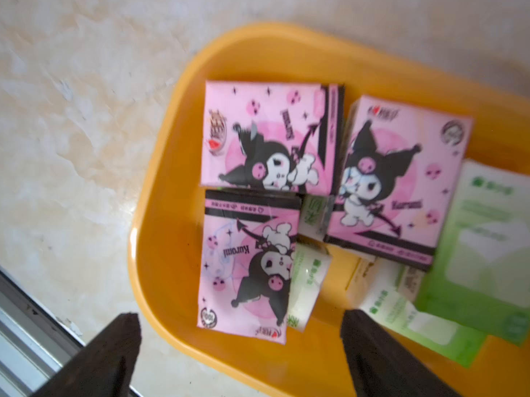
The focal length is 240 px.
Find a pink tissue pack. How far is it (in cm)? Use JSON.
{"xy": [408, 142], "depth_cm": 11.7}
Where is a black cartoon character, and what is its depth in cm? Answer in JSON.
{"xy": [371, 169], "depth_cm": 12.0}
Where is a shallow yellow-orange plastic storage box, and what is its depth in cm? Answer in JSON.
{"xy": [512, 121], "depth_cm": 11.4}
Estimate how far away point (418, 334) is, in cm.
14.7
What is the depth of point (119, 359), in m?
0.080
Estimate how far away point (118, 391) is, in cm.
7.7
